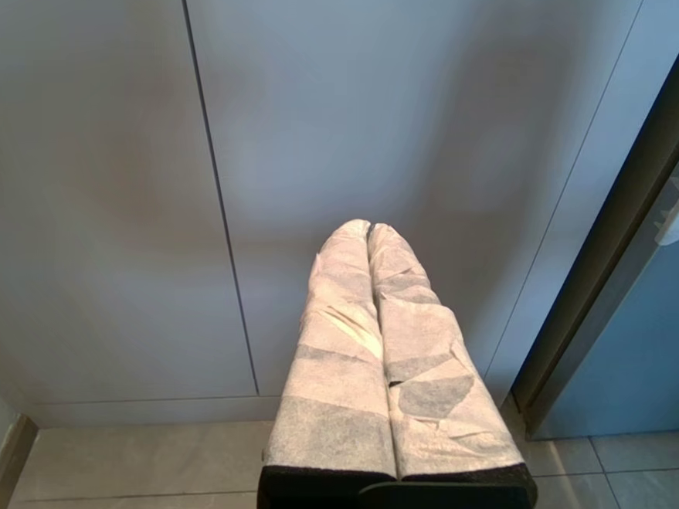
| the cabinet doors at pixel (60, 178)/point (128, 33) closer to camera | point (128, 33) |
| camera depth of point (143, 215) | 65.7 cm |
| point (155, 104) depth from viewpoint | 54.8 cm |
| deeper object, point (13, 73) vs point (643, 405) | point (643, 405) |
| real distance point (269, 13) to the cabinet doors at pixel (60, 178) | 32.4 cm |
